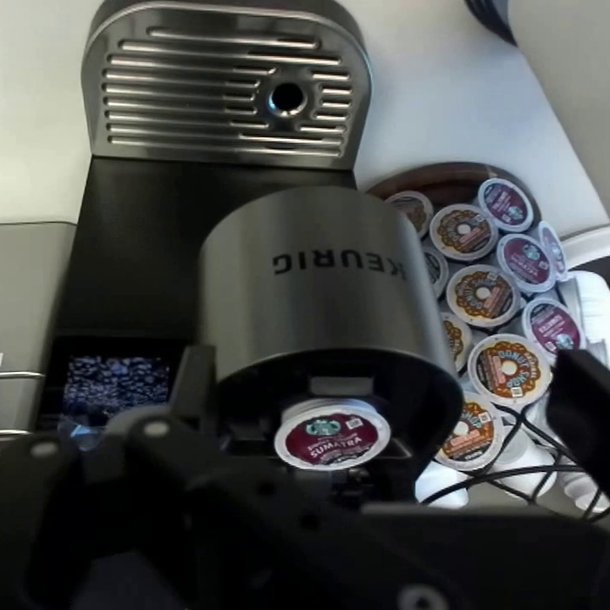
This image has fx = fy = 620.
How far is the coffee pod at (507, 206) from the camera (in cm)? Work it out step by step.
True size ≈ 5.2 cm
Edge pixels: (485, 181), (527, 229)
Size in pixels = √((527 − 485)² + (229 − 181)²) = 64 px
Distance = focal length × true size ÷ size in pixels = 620 × 5.2 ÷ 64 = 50.4 cm
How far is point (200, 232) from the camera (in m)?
0.425
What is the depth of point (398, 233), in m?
0.283
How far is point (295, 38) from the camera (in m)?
0.403
